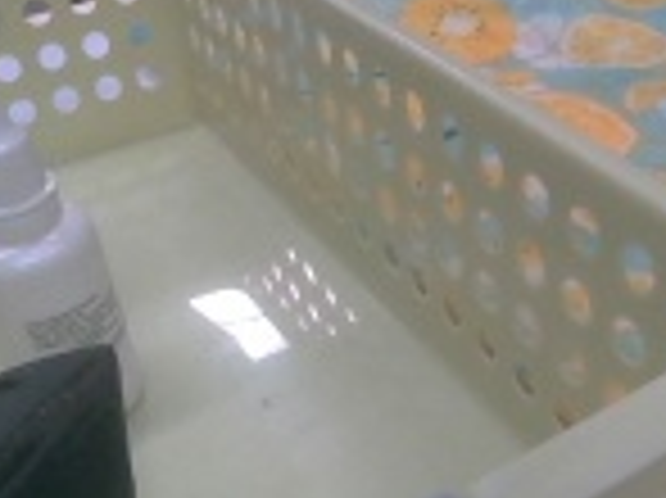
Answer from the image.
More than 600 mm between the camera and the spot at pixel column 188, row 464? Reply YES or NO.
NO.
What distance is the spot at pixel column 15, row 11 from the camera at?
Roughly 343 mm from the viewpoint.
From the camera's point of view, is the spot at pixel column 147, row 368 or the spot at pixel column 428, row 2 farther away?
The spot at pixel column 428, row 2, by depth.
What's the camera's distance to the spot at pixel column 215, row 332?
Close to 276 mm.
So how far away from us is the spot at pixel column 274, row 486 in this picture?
It's 227 mm away.
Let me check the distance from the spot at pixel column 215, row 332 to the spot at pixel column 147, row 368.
Just about 21 mm.
